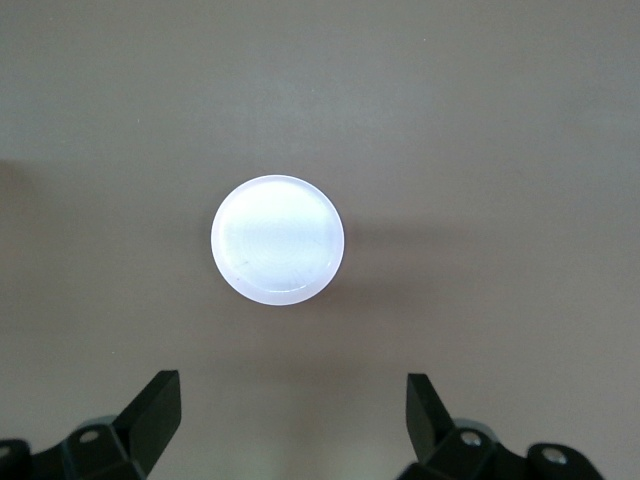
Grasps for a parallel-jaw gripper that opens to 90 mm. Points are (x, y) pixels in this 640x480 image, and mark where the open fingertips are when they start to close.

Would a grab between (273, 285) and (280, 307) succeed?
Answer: Yes

